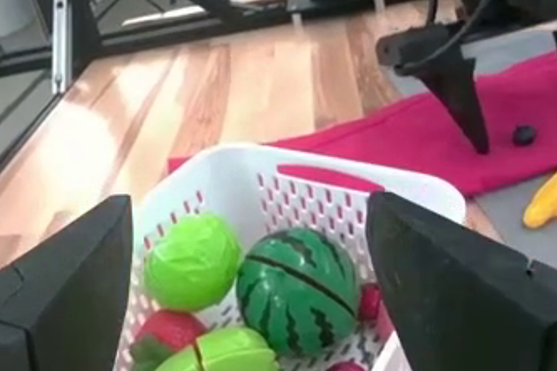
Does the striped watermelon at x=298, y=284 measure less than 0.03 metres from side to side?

no

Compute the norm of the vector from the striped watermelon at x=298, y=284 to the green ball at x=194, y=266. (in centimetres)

around 5.0 centimetres

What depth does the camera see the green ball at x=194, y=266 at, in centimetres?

around 26.4 centimetres

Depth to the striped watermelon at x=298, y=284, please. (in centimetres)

around 25.4 centimetres

